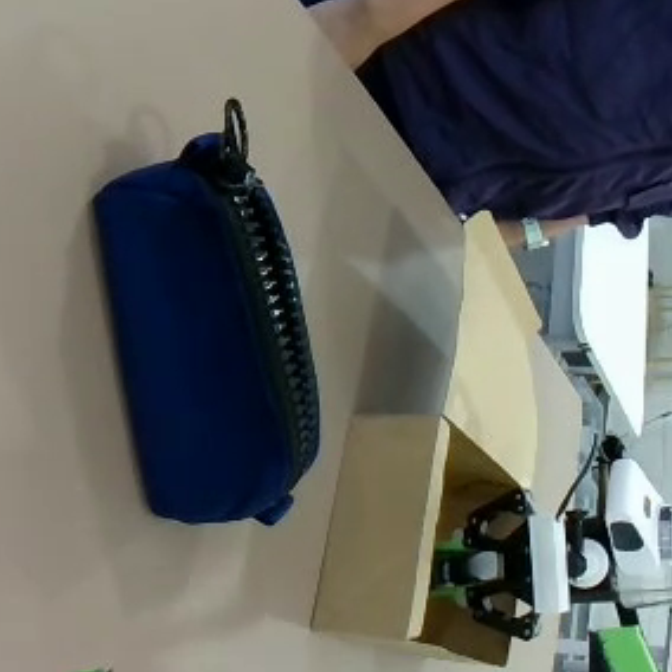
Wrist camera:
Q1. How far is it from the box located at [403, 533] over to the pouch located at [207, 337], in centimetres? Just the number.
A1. 26.6

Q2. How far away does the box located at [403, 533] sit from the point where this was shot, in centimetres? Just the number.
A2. 65.7

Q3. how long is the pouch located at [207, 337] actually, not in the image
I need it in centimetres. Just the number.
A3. 20.5

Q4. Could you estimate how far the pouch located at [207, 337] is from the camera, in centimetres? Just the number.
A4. 46.0

